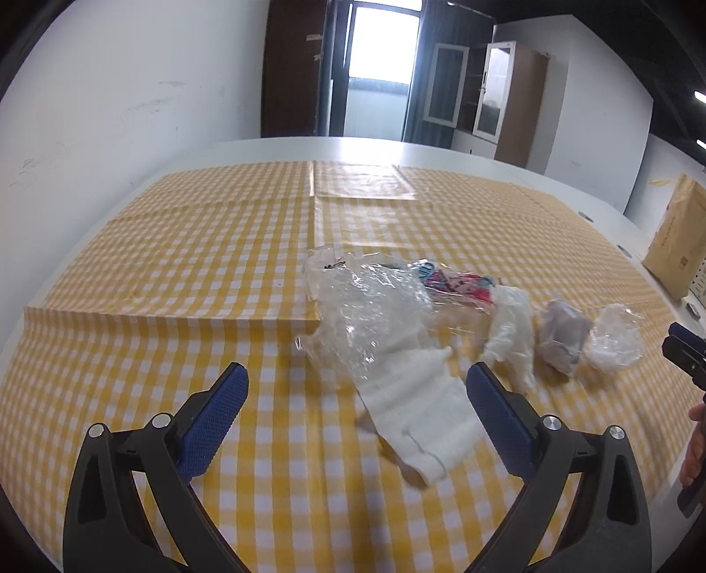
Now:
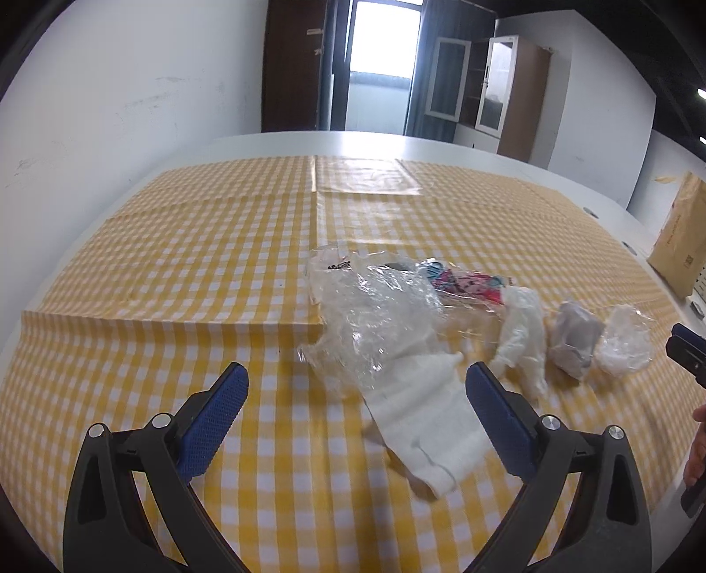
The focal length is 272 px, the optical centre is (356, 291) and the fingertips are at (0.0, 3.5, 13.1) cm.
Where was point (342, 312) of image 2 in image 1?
[337, 306]
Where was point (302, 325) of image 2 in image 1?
[300, 321]
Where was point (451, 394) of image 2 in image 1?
[441, 387]
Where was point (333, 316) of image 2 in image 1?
[328, 311]
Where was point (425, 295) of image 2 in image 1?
[415, 292]
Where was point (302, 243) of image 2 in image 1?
[301, 245]
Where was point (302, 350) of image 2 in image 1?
[299, 340]
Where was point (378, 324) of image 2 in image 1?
[370, 318]
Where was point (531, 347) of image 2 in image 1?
[519, 343]
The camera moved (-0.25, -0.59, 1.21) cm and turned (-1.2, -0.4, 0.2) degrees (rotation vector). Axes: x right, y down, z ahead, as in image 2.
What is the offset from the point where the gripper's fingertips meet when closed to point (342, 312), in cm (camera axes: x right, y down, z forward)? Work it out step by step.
Same point in image 1: (337, 306)
Lens distortion: too large to triangulate
Depth ≈ 15.7 cm
Right of the camera = (x − centre x) × depth / focal length = (342 − 356) × 15.7 / 272 = -0.8 cm
Down from the camera = (y − centre y) × depth / focal length = (312 − 291) × 15.7 / 272 = 1.2 cm
From the fingertips = (right, down, depth) − fingertips = (-0.8, 1.2, 15.7) − (0.0, 3.5, 13.1) = (-0.8, -2.3, 2.6) cm
Between the fingers? no
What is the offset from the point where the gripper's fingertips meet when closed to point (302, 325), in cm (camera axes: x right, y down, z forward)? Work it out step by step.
Same point in image 1: (300, 321)
Lens distortion: small
With the camera's turn undone = (300, 321) rotated by (1.2, 0.4, -0.2) degrees = (302, 315)
Disparity in y = 315 − 325 = -10 px
Pixels from centre = 315 − 291 = 24 px
Depth = (focal length × move down − pixels from centre × move ahead) / disparity = (272 × (-0.59) − 24 × 1.21) / (-10) = (-160.48 − 29.04) / (-10) = -189.52 / (-10) = 19.0 cm
Right of the camera ≈ -3.9 cm
Down from the camera ≈ 2.4 cm
From the fingertips = (right, down, depth) − fingertips = (-3.9, 2.4, 19.0) − (0.0, 3.5, 13.1) = (-3.9, -1.1, 5.9) cm
Between the fingers? no
